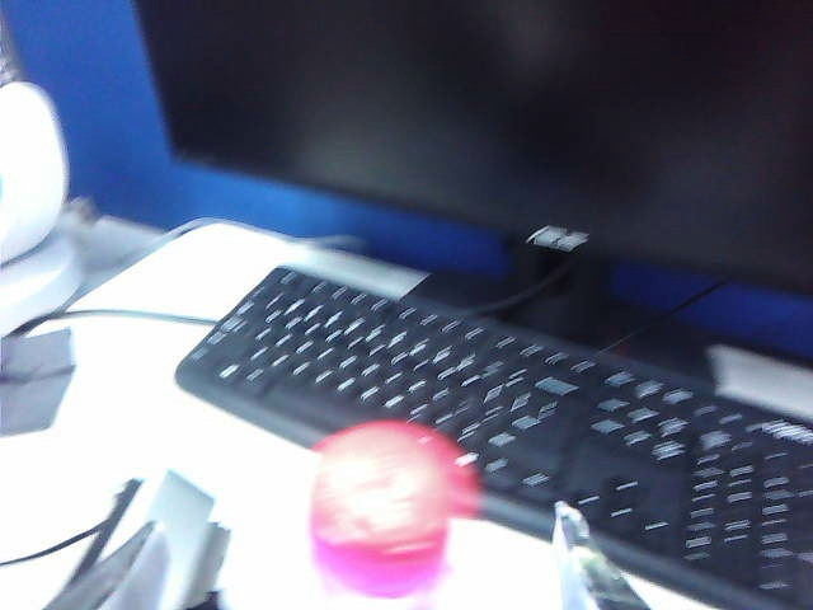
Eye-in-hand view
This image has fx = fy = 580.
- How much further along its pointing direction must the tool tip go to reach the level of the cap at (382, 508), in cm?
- 1.0 centimetres.
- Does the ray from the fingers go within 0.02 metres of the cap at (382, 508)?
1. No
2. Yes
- 2.
